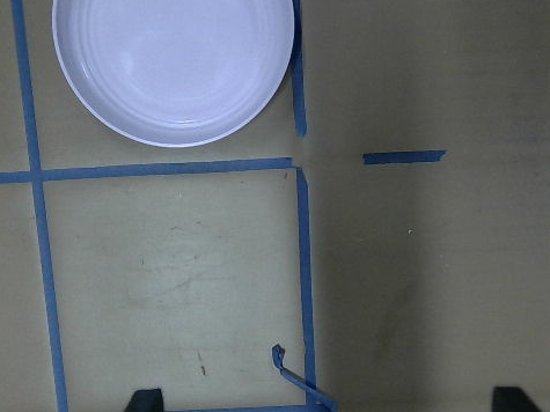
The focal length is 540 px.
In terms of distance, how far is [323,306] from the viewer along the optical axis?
507 millimetres

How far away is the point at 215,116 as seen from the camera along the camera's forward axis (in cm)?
47.6

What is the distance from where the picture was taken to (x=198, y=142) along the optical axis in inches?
18.50

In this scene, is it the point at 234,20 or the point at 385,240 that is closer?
the point at 234,20

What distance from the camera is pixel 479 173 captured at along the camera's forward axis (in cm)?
48.2

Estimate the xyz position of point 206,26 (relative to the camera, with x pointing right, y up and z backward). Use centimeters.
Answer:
(-5.9, 15.6, -46.5)

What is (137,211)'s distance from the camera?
497 mm

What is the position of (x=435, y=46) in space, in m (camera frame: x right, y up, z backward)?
(0.141, 0.140, -0.465)

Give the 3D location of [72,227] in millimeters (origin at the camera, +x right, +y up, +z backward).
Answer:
(-187, -20, -502)

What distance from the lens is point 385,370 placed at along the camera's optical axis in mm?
516

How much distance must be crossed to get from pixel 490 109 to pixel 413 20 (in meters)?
0.105

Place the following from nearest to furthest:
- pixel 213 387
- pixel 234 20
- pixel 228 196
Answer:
1. pixel 234 20
2. pixel 228 196
3. pixel 213 387

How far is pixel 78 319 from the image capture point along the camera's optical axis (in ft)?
1.697

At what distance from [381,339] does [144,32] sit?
1.164 ft

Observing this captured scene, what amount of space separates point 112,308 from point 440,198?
32.4 centimetres

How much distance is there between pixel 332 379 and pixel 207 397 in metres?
0.123

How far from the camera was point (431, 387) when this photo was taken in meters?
0.517

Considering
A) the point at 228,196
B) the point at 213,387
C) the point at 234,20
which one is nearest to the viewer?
the point at 234,20

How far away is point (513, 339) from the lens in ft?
1.663

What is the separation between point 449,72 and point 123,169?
0.306 m

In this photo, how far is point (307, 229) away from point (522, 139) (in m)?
0.211

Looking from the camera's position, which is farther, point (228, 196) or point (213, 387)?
point (213, 387)

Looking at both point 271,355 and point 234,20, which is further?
point 271,355
